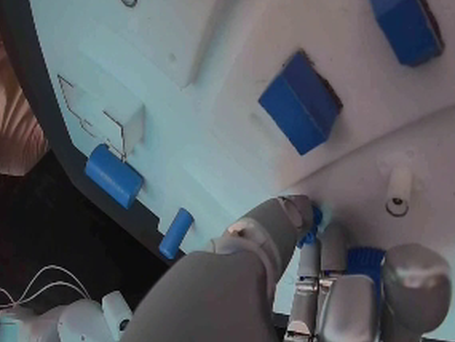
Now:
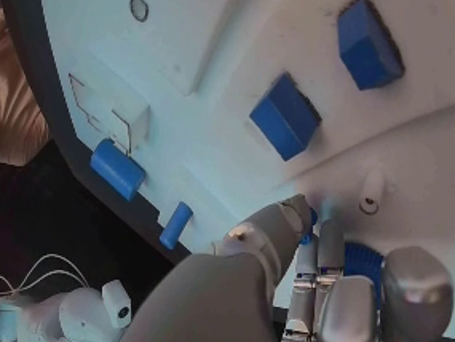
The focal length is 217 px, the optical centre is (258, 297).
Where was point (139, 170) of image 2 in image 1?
[136, 175]
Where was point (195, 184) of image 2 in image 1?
[196, 188]
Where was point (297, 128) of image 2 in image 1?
[316, 114]
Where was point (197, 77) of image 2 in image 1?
[194, 65]
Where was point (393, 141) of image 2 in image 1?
[424, 132]
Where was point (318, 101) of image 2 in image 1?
[339, 83]
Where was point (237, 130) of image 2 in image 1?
[241, 123]
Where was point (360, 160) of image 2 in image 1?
[384, 154]
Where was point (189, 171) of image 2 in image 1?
[188, 174]
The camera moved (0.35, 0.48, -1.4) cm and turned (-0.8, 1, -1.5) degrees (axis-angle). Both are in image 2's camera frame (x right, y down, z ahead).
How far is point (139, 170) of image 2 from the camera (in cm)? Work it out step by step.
Same point in image 1: (136, 175)
Lens distortion: too large to triangulate
Depth ≈ 19.8 cm
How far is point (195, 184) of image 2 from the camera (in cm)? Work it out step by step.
Same point in image 1: (196, 188)
Lens distortion: too large to triangulate
Depth ≈ 16.9 cm
